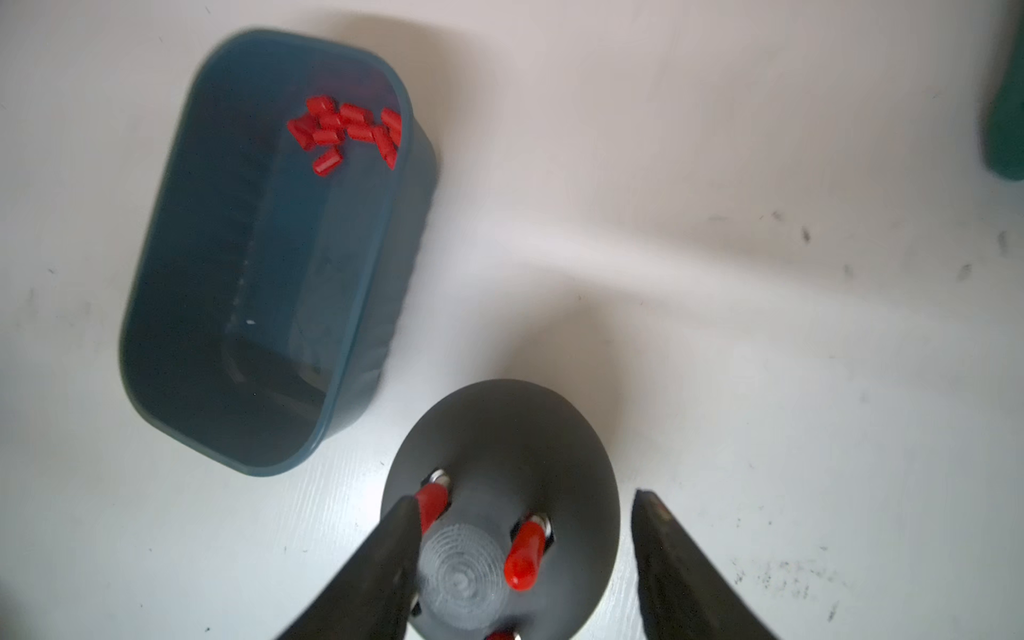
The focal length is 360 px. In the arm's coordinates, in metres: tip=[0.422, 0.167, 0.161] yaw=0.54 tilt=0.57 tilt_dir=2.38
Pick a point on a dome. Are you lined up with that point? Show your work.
Dome: at (581, 444)
Going straight down, the gripper lands at: (545, 454)
Gap right in the image: about 0.014 m
Gap up in the image: about 0.001 m
Image right, in the arm's axes = (cos(yaw), sin(yaw)) = (cos(0.54), sin(0.54)) = (0.858, 0.514)
Image up, in the arm's axes = (-sin(yaw), cos(yaw)) = (-0.514, 0.858)
Move = gap right * image right + gap up * image up = 0.014 * (0.858, 0.514) + 0.001 * (-0.514, 0.858) = (0.011, 0.008) m
New position = tip + move = (0.422, 0.167) + (0.011, 0.008) = (0.433, 0.175) m
Distance to move = sqrt(0.011^2 + 0.008^2) = 0.014 m
Lined up (within 0.02 m)? 0.014 < 0.02, so yes
